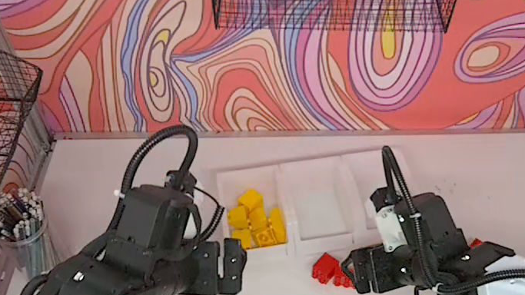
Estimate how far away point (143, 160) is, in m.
0.55
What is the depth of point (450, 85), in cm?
120.1
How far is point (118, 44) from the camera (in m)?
1.11
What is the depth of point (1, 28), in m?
1.06
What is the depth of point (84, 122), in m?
1.26
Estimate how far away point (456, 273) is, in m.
0.66
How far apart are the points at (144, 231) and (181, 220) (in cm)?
4.3
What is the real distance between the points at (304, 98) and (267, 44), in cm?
15.3
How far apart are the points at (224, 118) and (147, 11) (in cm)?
29.6
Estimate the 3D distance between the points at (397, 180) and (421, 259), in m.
0.10
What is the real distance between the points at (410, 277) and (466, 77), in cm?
58.7
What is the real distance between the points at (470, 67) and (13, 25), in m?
0.91
